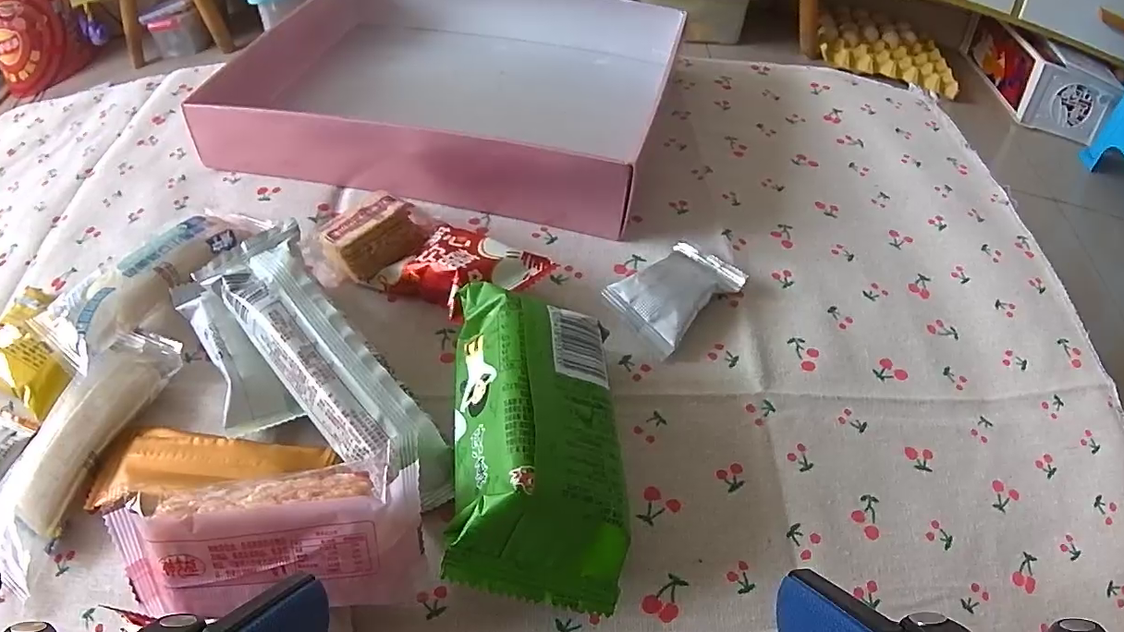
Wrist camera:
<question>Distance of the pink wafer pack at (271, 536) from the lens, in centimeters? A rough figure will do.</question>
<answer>Close to 18 centimeters.</answer>
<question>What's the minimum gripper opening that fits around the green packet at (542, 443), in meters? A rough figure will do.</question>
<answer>Maybe 0.05 meters.</answer>
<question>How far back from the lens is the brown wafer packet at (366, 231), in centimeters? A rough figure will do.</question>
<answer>That's 28 centimeters.</answer>
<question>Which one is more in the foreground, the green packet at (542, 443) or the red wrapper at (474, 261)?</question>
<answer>I'd say the green packet.</answer>
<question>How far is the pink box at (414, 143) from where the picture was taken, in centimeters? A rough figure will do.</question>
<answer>Approximately 31 centimeters.</answer>
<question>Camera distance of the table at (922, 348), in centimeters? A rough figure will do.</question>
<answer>29 centimeters or so.</answer>
